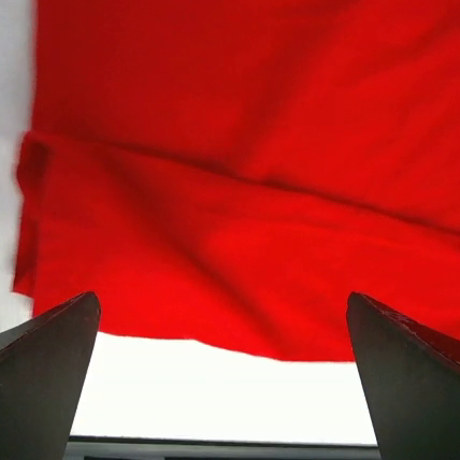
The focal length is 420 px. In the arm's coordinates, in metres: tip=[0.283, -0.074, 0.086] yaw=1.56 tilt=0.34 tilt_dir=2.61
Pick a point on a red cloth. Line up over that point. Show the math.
Red cloth: at (246, 157)
Spot straight below the gripper: (197, 207)
Offset right in the picture ≈ 0.024 m
Offset up in the picture ≈ 0.023 m
Picture right, in the arm's axes = (cos(yaw), sin(yaw)) = (cos(1.56), sin(1.56)) = (0.011, 1.000)
Picture up, in the arm's axes = (-sin(yaw), cos(yaw)) = (-1.000, 0.011)
Move = offset right * picture right + offset up * picture up = 0.024 * (0.011, 1.000) + 0.023 * (-1.000, 0.011) = (-0.023, 0.024) m
New position = tip + move = (0.283, -0.074) + (-0.023, 0.024) = (0.260, -0.050) m
Length of the move = sqrt((-0.023)^2 + 0.024^2) = 0.033 m
Lined up before the move (within 0.02 m)? 0.033 >= 0.02, so no
